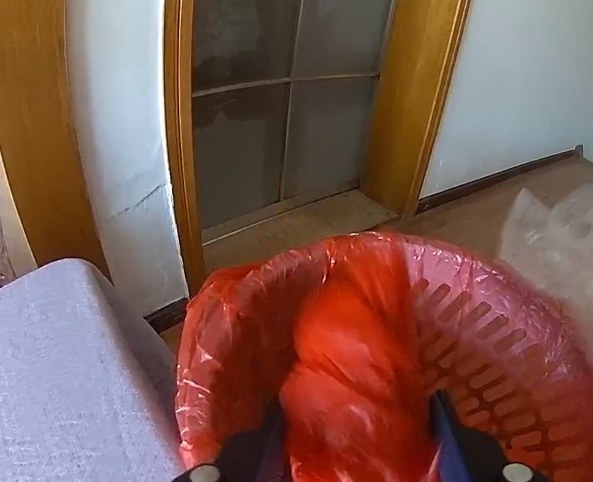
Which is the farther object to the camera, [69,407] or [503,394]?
[503,394]

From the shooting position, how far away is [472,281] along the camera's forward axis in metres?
0.290

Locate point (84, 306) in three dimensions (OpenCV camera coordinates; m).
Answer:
(-0.155, 0.040, 0.248)

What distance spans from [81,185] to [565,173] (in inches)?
123.03

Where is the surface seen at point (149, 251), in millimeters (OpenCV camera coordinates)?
(-376, 15, 939)

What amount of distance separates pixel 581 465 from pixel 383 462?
20.9 centimetres

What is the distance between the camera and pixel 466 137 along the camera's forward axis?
5.259ft

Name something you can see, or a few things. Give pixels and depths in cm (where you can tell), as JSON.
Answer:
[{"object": "tabletop", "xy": [4, 400]}, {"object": "red bag", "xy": [358, 400], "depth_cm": 9.8}, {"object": "pink bin", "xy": [496, 331], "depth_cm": 28.6}]

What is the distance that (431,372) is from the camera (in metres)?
0.345

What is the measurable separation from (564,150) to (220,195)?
9.252 feet

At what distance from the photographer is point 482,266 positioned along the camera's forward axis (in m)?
0.283

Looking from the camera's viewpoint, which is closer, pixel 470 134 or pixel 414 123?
pixel 414 123

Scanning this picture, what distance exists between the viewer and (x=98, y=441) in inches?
6.68

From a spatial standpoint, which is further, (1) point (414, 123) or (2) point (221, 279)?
(1) point (414, 123)

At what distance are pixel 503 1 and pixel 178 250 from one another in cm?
152.3

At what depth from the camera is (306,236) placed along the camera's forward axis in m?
1.493

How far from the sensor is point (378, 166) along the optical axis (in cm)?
165.2

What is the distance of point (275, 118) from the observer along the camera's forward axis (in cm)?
133.5
